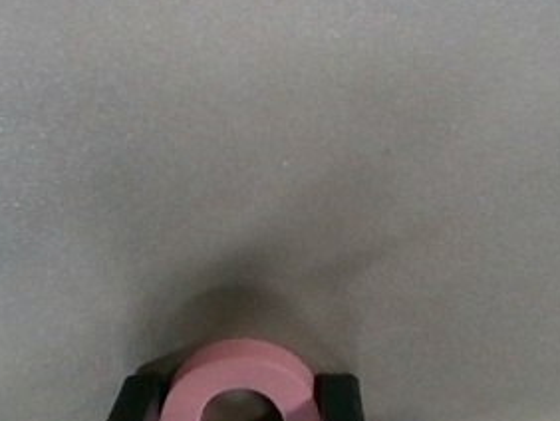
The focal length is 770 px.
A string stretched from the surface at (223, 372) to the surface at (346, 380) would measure 2.5 cm.
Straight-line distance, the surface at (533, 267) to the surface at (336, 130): 4.7 cm.
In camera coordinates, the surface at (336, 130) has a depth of 14.7 cm.
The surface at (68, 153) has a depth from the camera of 15.0 cm.
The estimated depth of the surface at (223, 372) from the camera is 15.1 cm.
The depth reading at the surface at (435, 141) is 14.6 cm.
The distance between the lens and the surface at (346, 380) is 15.8 cm.
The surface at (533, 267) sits 15.2 cm from the camera.
